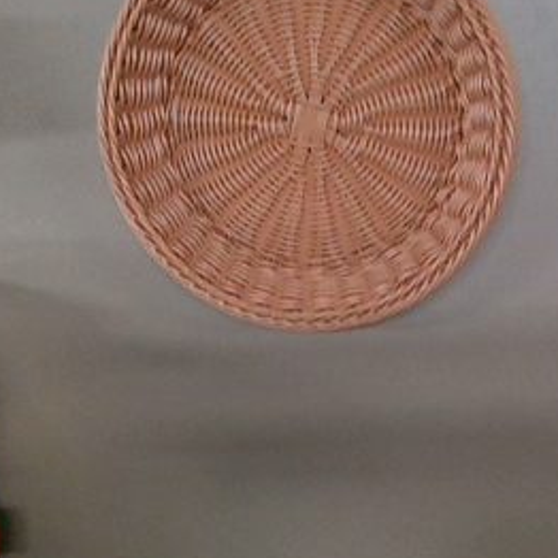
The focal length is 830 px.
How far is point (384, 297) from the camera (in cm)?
61.3
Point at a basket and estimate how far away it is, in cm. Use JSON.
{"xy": [307, 113], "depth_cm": 61.0}
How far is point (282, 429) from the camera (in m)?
0.69
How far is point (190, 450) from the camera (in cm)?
69.7
